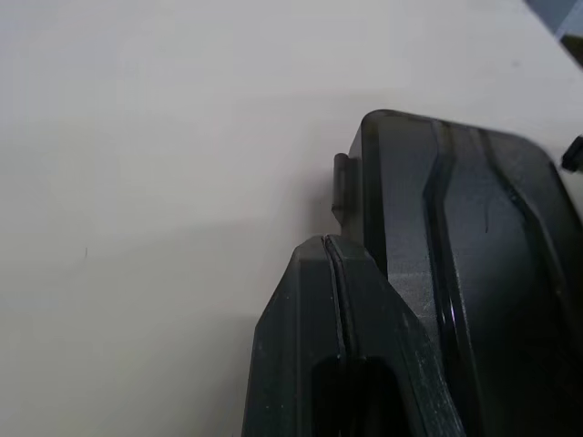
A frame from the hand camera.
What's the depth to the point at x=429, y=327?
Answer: 84 millimetres
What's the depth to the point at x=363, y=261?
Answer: 73 millimetres
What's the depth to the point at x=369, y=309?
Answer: 62 millimetres
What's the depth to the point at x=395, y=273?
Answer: 90 millimetres
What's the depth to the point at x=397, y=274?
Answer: 90 millimetres
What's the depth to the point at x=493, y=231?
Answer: 107 millimetres
